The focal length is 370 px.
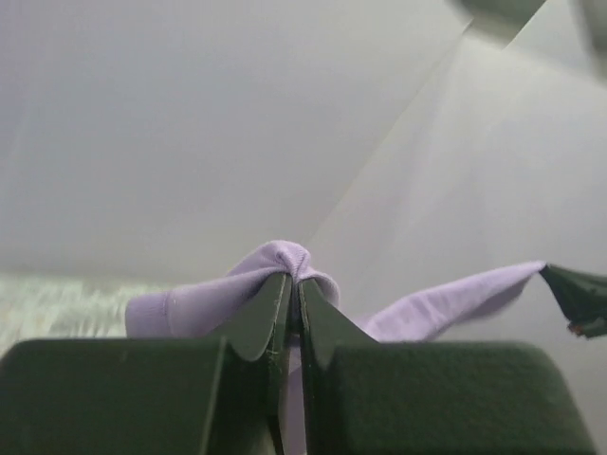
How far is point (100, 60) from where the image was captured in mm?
627

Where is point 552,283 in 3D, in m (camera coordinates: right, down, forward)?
(0.346, 0.071, 0.497)

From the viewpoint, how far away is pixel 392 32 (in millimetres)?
868

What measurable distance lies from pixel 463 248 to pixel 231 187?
58.8cm

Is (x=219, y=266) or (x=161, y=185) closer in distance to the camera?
(x=161, y=185)

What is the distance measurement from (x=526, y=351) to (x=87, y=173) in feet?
2.76

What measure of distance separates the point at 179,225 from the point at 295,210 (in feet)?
1.13

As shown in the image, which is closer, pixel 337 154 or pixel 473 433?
pixel 473 433

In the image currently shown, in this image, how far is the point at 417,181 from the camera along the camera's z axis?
1001mm

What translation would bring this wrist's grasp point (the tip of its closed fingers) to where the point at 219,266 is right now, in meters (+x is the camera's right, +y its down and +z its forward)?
(-0.227, 0.089, 0.962)

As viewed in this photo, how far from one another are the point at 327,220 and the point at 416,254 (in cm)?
32.6

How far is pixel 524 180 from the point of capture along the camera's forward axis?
0.82 meters

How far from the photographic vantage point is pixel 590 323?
45.3 centimetres

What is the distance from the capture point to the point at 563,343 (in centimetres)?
73.2

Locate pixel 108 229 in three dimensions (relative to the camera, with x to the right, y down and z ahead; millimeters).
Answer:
(-430, -3, 849)

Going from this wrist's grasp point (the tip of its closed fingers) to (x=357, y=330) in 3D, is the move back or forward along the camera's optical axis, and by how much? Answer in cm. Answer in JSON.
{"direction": "back", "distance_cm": 6.4}

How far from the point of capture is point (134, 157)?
768 millimetres

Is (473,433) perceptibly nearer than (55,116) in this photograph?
Yes

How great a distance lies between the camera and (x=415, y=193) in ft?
3.28

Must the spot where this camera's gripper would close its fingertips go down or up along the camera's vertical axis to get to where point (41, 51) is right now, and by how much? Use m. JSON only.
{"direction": "up", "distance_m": 0.302}

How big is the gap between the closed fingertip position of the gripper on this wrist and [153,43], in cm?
65.9

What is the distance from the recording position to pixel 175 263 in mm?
1016

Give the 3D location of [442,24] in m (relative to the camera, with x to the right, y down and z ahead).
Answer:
(0.368, -0.520, 0.925)

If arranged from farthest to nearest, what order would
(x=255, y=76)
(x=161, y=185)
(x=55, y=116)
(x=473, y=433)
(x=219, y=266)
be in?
1. (x=219, y=266)
2. (x=161, y=185)
3. (x=255, y=76)
4. (x=55, y=116)
5. (x=473, y=433)

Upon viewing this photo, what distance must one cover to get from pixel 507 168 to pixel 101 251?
0.97m

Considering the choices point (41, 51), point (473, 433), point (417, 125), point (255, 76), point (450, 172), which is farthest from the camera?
point (417, 125)

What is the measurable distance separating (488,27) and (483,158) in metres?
0.35
